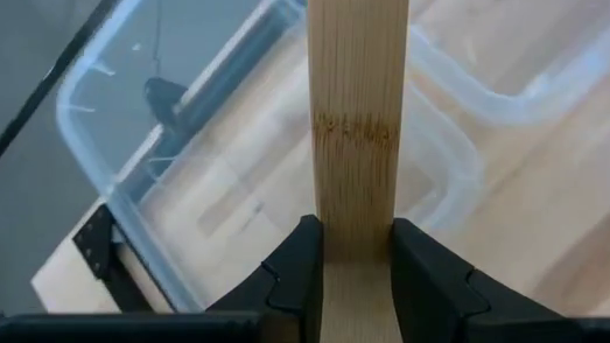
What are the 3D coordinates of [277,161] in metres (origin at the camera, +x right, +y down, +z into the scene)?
(-0.028, -0.010, 0.383)

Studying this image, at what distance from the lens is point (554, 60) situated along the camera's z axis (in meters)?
0.299

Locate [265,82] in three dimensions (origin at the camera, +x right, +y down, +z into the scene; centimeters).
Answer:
(-4.1, -9.2, 39.4)

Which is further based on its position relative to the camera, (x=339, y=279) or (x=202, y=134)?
(x=202, y=134)

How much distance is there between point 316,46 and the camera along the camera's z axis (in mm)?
84

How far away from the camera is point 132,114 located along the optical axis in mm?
354

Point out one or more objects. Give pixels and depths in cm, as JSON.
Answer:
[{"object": "pale wooden utensil", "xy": [355, 102], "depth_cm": 8.7}]

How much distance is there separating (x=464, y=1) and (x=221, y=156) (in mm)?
278

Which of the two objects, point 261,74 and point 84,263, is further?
point 84,263

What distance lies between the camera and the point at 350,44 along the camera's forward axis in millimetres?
83

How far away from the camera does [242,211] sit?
0.394 metres

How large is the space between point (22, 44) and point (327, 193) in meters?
2.391

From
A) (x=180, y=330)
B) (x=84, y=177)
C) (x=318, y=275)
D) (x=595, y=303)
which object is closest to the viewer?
(x=180, y=330)

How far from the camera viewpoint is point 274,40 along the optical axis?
0.390 metres

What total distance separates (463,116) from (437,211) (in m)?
0.086

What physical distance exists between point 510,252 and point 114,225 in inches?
15.81

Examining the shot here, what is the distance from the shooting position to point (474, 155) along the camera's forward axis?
12.43 inches

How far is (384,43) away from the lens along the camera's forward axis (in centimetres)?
8.2
